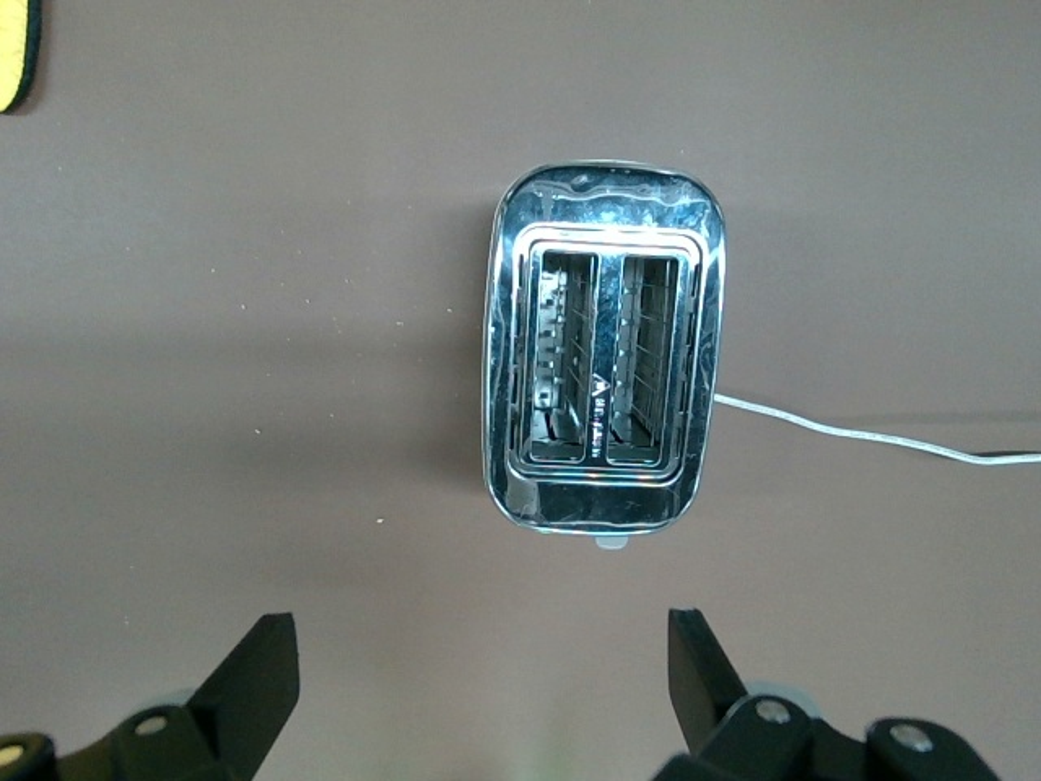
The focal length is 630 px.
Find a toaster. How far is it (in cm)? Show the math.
Location: (597, 371)
Edges: (588, 534), (612, 163)
Size in the image = √((612 - 588)² + (534 - 163)²) = 372 px
True size ≈ 24.3 cm
Distance from the camera = focal length · true size / size in the image = 630 · 24.3 / 372 = 41.2 cm
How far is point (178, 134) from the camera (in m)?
0.545
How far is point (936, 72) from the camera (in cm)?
54.5
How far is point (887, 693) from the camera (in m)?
0.663
